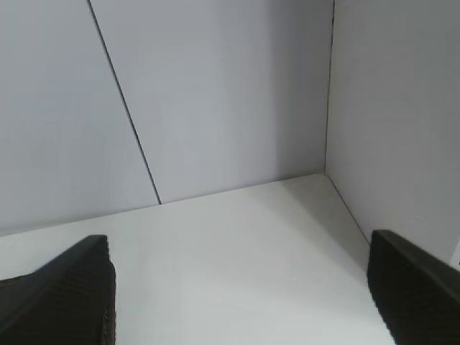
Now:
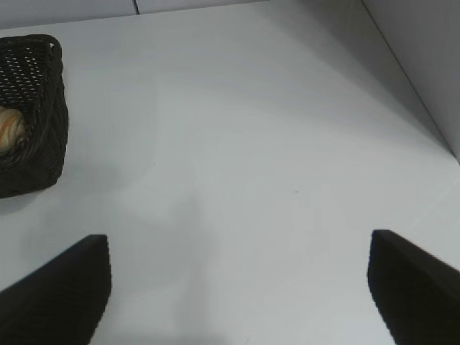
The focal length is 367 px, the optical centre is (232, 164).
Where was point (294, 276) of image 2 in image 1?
out of view
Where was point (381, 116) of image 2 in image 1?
hidden
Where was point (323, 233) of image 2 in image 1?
out of view
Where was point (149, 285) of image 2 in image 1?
out of view
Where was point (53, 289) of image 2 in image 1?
on the gripper
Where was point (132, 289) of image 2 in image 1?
out of view
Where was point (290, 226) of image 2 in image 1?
out of view
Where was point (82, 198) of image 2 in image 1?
out of view
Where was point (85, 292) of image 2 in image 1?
on the gripper
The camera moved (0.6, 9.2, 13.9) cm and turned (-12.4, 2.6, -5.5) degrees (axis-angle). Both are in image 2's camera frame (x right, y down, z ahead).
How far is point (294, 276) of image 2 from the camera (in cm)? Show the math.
In image 1: out of view, so can't triangulate
Depth by eye ≈ 36.3 cm
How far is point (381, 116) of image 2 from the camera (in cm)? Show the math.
In image 1: hidden, so can't triangulate
Depth by eye ≈ 49.7 cm
